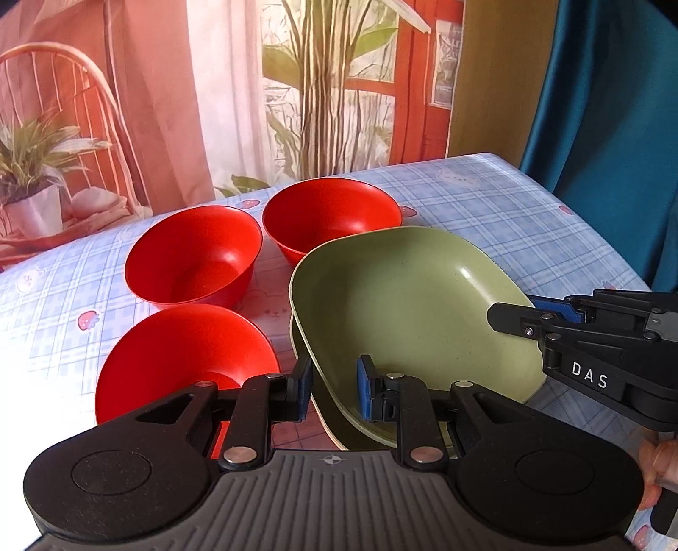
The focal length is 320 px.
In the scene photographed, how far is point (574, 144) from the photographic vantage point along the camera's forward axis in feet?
1.306

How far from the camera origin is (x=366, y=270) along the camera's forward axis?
191 mm

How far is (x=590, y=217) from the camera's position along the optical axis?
38.1 centimetres

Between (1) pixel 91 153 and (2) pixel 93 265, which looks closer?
(2) pixel 93 265

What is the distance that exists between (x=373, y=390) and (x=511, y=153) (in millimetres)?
691

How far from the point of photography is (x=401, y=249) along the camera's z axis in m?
0.199

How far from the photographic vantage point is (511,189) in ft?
1.363

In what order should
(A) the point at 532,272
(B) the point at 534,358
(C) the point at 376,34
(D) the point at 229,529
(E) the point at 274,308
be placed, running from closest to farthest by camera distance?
(D) the point at 229,529, (B) the point at 534,358, (E) the point at 274,308, (A) the point at 532,272, (C) the point at 376,34

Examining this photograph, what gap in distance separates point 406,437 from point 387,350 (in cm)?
9.9

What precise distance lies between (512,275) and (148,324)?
0.319 metres

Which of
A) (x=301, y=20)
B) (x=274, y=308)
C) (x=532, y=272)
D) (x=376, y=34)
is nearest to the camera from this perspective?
(x=274, y=308)

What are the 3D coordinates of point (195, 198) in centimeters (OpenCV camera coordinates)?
(-23.2, -14.2, 48.5)

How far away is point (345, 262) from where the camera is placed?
186 millimetres

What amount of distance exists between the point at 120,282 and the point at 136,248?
7.7 centimetres

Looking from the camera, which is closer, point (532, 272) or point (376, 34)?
point (532, 272)

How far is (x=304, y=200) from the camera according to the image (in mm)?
295

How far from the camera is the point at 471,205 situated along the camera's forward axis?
1.219 feet

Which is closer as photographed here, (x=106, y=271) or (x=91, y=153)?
(x=106, y=271)

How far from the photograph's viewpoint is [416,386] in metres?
0.092

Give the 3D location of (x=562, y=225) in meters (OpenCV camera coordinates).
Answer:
(0.320, -0.082, 0.355)

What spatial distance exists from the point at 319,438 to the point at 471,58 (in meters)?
0.577

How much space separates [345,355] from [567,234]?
14.74 inches

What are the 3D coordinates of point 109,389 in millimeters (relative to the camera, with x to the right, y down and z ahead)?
(-136, 64, 149)
